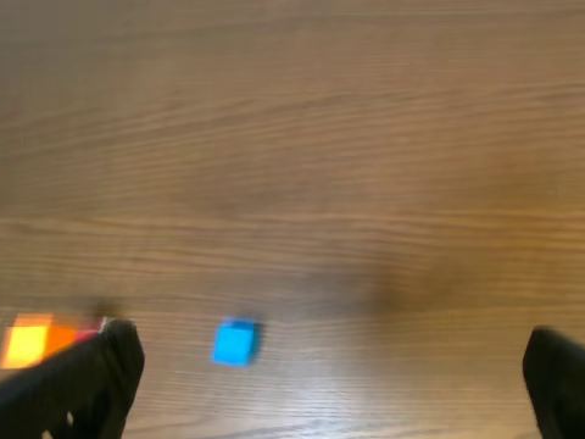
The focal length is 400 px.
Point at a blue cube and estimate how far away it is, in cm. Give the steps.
Location: (235, 348)
Endpoints: (216, 338), (256, 346)
Size in the image = √((256 - 216)² + (346 - 338)²) = 41 px
Physical size ≈ 3.0 cm
Depth = focal length · physical size / size in the image = 400 · 3.0 / 41 = 29.3 cm
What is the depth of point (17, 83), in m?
0.433
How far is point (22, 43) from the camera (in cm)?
45.1
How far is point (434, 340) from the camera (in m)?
0.305
